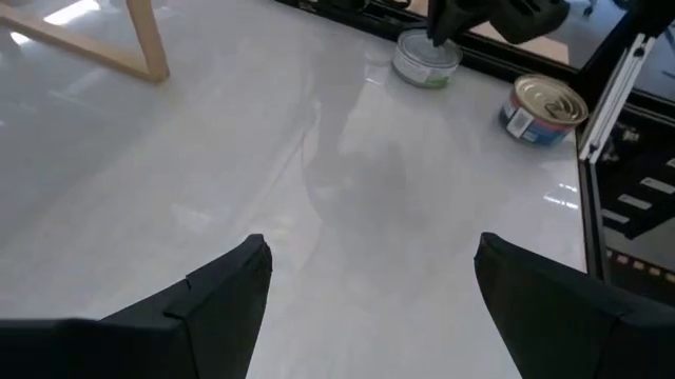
1. With depth held fixed, what translation aligns the gripper with the can at (544, 110)? Roughly is fine. Write numbers in words.
Two hundred fifteen millimetres right, then fourteen millimetres up.
2. how far ahead of the gripper tips is the can at (544, 110) along its axis
Roughly is fine. Write numbers in words.
Two hundred eighty-eight millimetres.
